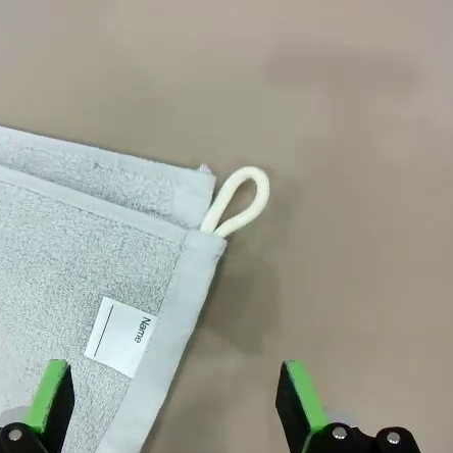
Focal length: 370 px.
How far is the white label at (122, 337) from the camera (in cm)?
17.8
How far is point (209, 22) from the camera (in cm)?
15.0
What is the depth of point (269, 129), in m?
0.154
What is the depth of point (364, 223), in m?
0.154
